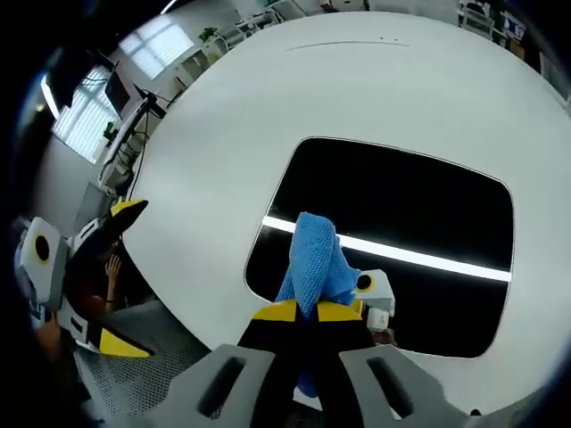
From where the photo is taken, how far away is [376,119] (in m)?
0.17

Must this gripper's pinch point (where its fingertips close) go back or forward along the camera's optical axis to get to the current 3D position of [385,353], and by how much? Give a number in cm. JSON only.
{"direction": "back", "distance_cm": 7.7}

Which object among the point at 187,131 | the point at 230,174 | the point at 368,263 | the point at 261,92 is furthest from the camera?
the point at 187,131

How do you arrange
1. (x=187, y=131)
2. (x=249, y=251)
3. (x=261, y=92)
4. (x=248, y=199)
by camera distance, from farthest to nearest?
1. (x=187, y=131)
2. (x=261, y=92)
3. (x=248, y=199)
4. (x=249, y=251)

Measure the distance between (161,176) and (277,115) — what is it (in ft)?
0.84

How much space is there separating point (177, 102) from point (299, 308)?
79.5 cm

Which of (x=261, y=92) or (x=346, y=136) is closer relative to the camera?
(x=346, y=136)

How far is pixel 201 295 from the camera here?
0.556ft

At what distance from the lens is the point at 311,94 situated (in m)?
0.22

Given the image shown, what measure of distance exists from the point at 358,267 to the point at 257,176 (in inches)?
5.39

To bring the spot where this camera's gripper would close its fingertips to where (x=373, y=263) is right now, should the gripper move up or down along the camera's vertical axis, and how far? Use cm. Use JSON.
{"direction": "up", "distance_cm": 2.2}

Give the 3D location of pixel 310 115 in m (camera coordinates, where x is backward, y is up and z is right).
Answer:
(-0.207, 0.125, 0.017)

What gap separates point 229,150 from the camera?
0.771ft

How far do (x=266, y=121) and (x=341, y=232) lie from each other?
18.5 centimetres

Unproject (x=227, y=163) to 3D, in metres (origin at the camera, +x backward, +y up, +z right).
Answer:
(-0.225, 0.069, -0.088)

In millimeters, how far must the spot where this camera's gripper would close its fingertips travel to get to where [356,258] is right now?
41

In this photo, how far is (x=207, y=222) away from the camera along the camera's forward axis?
0.659ft

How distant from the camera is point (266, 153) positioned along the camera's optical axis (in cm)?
20.6

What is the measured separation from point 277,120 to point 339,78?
0.407 feet

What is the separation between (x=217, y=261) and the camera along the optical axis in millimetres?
177

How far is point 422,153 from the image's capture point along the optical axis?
0.449 ft

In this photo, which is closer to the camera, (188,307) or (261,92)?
(188,307)

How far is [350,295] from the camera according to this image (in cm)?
10.2

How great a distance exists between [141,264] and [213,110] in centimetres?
32.8

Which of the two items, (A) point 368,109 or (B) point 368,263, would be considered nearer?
(B) point 368,263

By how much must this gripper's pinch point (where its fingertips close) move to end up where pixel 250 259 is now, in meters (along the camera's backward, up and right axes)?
(-0.031, 0.018, -0.052)

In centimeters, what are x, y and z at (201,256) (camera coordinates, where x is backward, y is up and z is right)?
(-18.7, -4.4, -10.6)
